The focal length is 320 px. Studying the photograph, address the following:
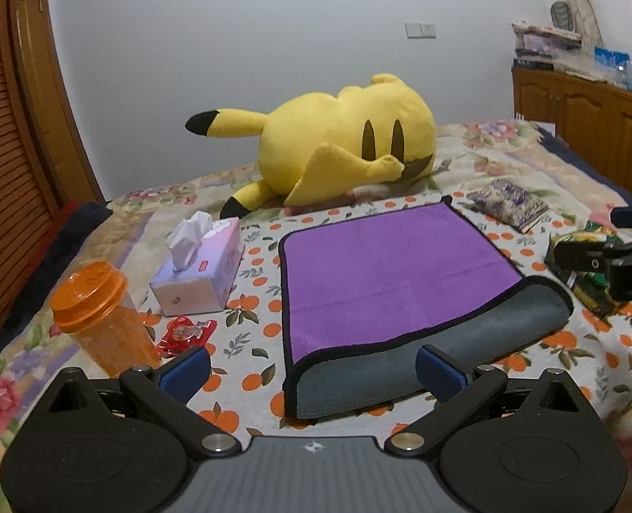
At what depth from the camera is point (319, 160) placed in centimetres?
52.8

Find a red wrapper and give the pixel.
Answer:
[185,335]

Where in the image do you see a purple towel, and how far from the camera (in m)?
(390, 273), 0.384 m

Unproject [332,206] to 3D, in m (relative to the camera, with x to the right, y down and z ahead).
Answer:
(0.032, -0.097, 0.613)

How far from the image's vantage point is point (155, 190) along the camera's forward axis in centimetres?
88.9

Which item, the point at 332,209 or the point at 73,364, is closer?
the point at 73,364

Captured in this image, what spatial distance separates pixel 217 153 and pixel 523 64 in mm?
1835

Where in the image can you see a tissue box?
(200,273)

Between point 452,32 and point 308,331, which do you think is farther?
point 452,32

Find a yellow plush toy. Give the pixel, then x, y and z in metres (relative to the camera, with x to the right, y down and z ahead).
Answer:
(338, 148), at (0.038, -0.184, 0.525)

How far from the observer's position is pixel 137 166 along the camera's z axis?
1583 mm

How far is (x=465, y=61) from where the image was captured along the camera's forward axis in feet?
4.626

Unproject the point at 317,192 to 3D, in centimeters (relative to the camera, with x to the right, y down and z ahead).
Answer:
(0.2, -11.7, 58.3)

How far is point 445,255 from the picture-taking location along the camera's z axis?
395 mm

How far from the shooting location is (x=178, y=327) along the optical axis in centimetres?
34.5

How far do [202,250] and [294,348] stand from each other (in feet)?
0.610

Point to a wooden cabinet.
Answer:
[592,123]

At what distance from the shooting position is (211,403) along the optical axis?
0.877ft

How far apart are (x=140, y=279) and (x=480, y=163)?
0.802 m

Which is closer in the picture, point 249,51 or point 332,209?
point 332,209

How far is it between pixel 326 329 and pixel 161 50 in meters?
1.690

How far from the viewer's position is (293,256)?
452 mm

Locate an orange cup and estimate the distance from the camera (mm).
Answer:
(102,316), 216 mm
